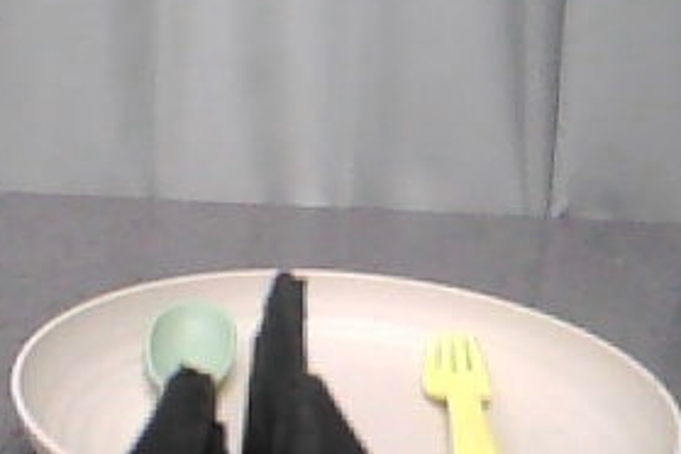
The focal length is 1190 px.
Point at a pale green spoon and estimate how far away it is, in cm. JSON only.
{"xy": [189, 335], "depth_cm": 46.6}
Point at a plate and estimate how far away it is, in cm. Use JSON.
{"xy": [589, 428], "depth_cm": 42.4}
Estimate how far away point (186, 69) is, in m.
0.752
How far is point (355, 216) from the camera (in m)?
0.758
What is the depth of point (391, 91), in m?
0.764
